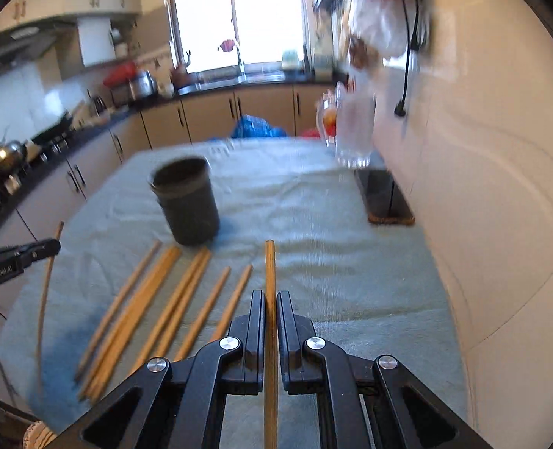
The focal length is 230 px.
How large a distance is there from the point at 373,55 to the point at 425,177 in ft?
1.961

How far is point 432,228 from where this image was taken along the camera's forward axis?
1.528ft

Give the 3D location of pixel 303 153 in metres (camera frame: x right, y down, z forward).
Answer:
(0.064, -0.166, 0.521)

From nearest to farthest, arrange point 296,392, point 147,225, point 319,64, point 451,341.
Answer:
point 296,392, point 451,341, point 147,225, point 319,64

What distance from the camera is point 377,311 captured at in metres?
0.223

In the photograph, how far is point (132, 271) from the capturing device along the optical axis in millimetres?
277

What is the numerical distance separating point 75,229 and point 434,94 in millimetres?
855

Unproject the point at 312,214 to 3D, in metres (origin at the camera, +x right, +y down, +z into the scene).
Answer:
(0.054, -0.016, 0.352)

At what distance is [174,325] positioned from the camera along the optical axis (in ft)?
0.706

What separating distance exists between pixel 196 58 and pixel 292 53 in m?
0.853

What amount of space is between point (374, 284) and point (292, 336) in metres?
0.207

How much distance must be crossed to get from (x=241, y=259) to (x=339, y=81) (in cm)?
136.6

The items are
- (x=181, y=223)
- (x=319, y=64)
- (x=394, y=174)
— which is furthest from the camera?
(x=319, y=64)

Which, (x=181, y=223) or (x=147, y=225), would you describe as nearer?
(x=181, y=223)

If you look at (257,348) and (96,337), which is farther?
(96,337)

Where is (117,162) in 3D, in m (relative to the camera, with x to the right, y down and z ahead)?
(-1.012, -0.417, 1.200)

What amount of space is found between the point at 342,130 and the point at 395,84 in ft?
1.269

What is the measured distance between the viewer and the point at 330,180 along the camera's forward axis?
1.391 feet

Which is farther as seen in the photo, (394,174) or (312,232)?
(394,174)

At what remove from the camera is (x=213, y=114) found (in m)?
1.390

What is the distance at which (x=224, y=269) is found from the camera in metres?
0.277

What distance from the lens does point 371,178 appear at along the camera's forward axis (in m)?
0.415

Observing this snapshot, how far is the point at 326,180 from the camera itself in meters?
0.427
